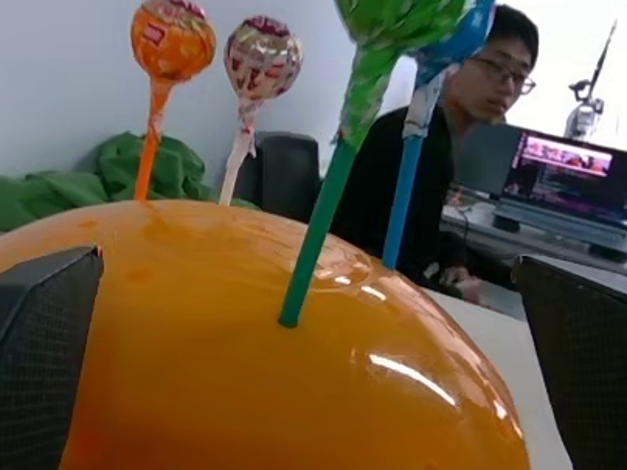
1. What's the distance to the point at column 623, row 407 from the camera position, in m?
0.077 m
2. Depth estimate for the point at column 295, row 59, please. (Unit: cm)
26.2 cm
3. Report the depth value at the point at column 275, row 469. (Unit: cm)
9.9 cm
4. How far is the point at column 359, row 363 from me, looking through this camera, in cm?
11.5 cm
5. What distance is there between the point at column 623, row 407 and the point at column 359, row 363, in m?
0.048 m
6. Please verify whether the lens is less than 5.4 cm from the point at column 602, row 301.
no
